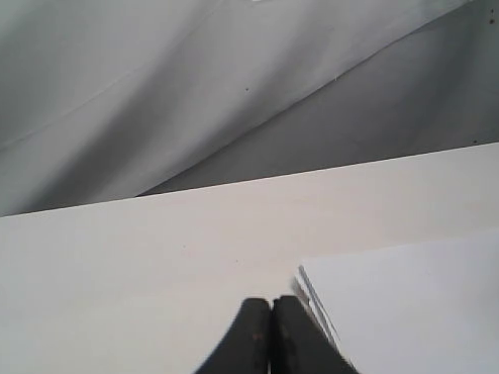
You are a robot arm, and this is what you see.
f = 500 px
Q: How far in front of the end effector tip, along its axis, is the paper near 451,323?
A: 257 millimeters
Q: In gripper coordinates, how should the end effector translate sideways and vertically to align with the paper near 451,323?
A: 151 millimeters right and 154 millimeters down
